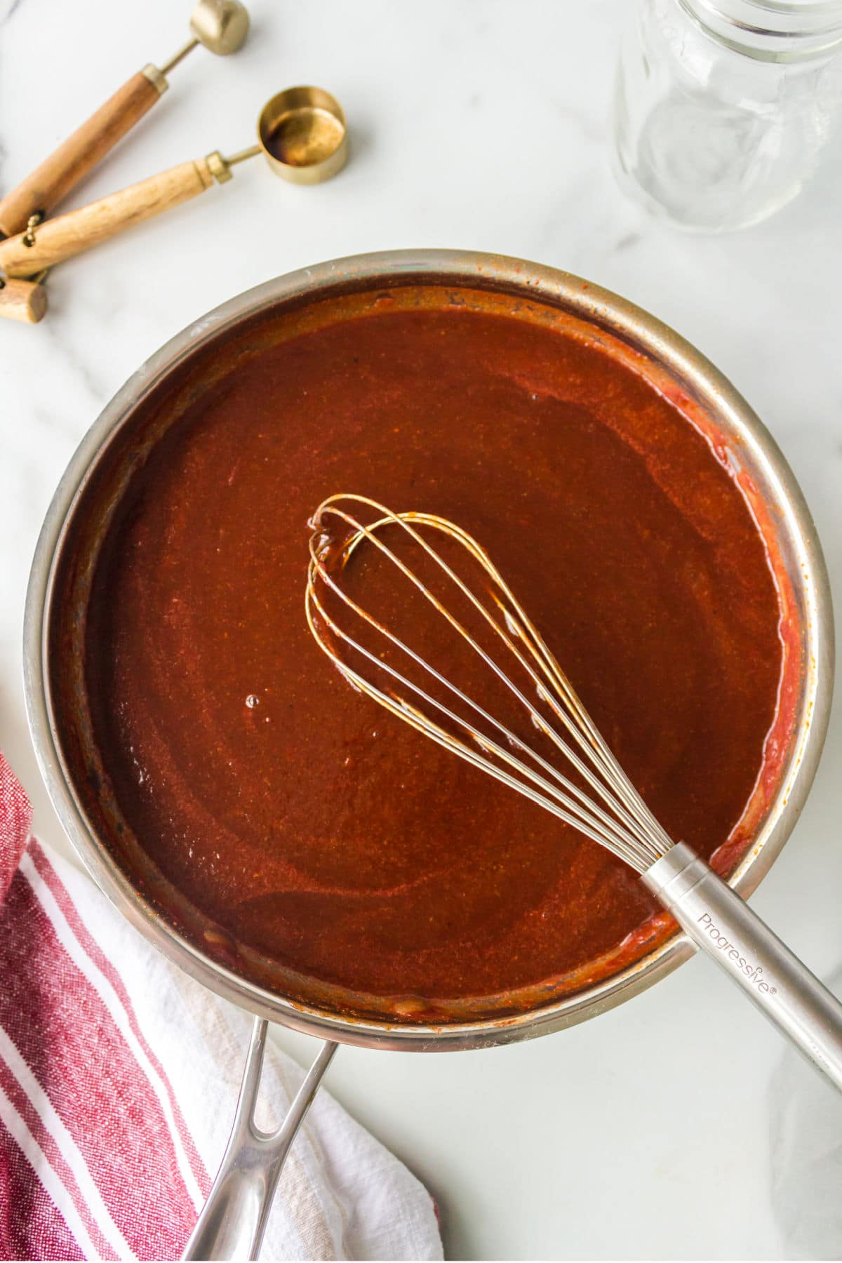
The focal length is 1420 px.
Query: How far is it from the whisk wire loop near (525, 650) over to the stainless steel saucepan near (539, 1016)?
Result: Roughly 4.8 inches
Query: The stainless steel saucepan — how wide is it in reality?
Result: Roughly 10.6 inches
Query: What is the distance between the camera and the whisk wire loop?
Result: Roughly 19.2 inches
